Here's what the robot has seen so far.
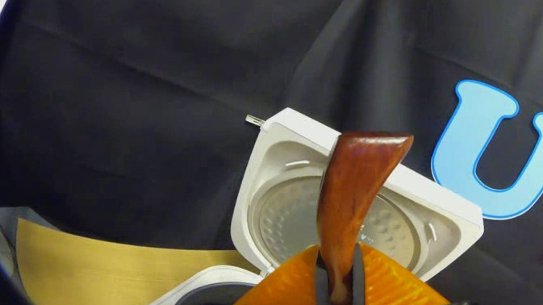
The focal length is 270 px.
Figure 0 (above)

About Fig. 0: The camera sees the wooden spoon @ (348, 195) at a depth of 9.3 centimeters.
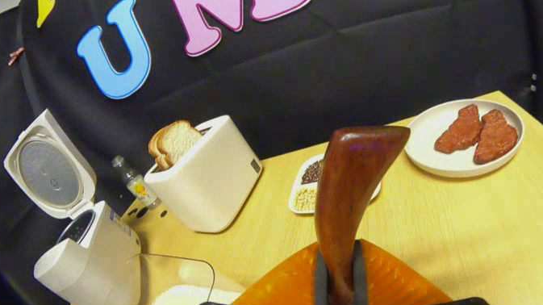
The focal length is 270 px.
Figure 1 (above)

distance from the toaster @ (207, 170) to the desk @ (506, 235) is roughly 44.9 centimeters
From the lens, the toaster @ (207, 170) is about 45.4 centimeters away.
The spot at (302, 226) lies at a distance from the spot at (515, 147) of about 31.9 centimeters.
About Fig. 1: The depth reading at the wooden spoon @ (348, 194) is 9.0 centimeters.
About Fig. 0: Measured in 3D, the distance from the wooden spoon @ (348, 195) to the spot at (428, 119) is 54.3 centimeters.
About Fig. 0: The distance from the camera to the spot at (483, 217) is 40.5 centimeters.
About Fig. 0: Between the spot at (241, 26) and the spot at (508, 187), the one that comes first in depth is the spot at (508, 187).
